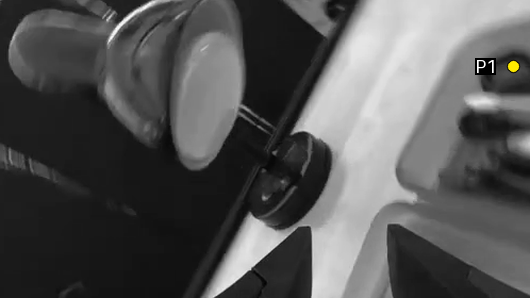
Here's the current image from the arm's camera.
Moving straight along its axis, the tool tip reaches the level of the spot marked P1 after 16.4 centimeters.
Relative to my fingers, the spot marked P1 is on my right.
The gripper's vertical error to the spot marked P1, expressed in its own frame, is 4.6 centimeters up.
